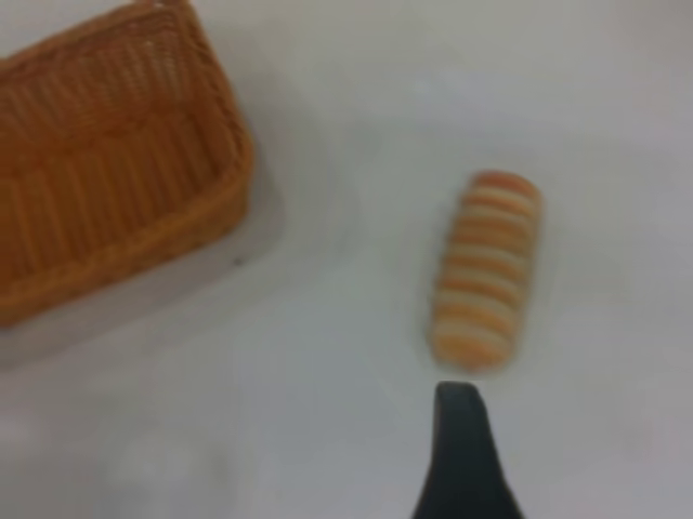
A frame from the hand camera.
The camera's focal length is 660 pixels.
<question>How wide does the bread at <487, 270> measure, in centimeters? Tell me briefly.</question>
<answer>The bread at <487, 270> has a width of 6 cm.</answer>
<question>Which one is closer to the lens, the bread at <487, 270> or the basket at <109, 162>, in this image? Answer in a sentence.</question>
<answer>Comparing the bread at <487, 270> with the basket at <109, 162>, the nearer to the camera is the bread.</answer>
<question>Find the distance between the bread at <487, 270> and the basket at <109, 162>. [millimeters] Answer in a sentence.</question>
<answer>The real-world distance between the bread at <487, 270> and the basket at <109, 162> is approximately 325 mm.</answer>
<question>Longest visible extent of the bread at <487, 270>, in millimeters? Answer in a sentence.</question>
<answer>The longest visible dimension of the bread at <487, 270> is 140 mm.</answer>
